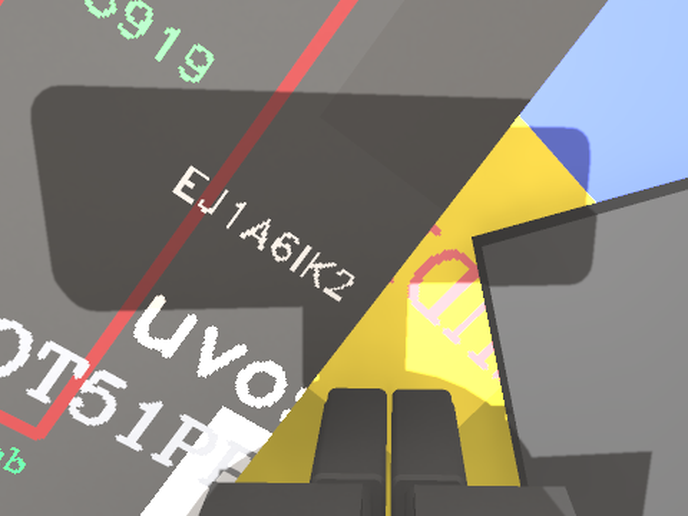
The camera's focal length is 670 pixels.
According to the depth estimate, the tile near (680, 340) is 4 in from the camera.
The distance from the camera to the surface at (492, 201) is 4 in.
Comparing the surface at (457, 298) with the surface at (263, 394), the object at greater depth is the surface at (457, 298).
